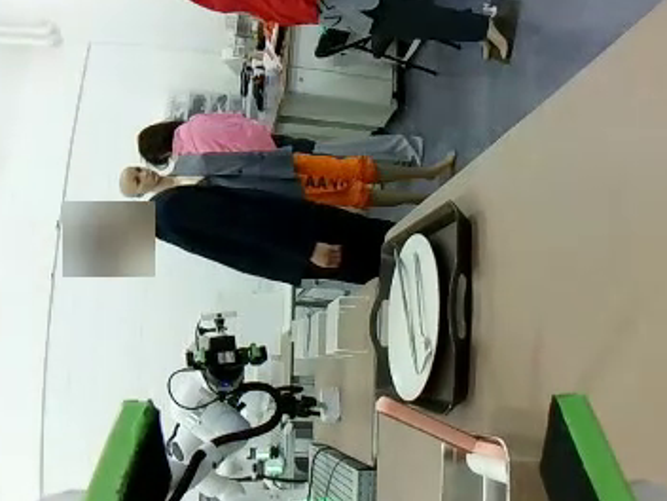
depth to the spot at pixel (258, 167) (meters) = 3.222
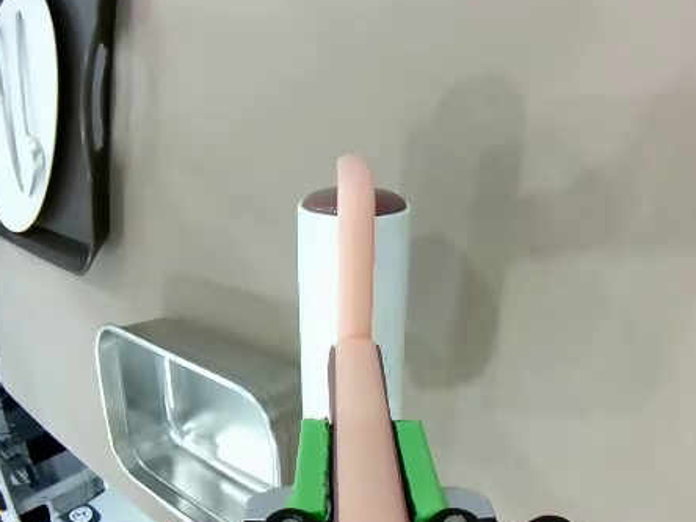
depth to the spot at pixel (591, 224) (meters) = 0.218
